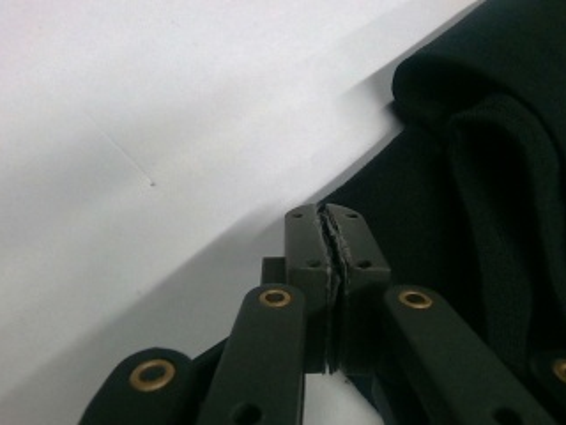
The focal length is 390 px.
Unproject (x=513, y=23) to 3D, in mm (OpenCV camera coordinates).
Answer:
(93, -76, 153)

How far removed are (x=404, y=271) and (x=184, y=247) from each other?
0.203ft

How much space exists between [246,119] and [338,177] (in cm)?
3.9

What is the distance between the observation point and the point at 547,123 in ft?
0.40

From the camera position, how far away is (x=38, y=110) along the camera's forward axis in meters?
0.12

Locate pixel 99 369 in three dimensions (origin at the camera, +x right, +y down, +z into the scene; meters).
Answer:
(-0.045, 0.038, 0.094)

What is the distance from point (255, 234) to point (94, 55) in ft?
0.27

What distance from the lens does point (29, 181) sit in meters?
0.11

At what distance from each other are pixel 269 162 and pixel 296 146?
1.3 cm

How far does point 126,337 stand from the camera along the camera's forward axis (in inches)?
3.88

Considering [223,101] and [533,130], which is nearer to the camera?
[533,130]

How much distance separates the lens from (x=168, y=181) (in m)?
0.12

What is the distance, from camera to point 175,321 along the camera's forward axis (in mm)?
104

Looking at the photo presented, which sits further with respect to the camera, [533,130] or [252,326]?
[533,130]

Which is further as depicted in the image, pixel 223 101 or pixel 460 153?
pixel 223 101

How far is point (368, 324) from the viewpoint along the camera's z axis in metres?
0.08

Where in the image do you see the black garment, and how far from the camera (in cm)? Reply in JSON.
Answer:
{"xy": [531, 177], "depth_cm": 9.8}

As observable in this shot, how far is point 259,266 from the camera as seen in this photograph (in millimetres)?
117
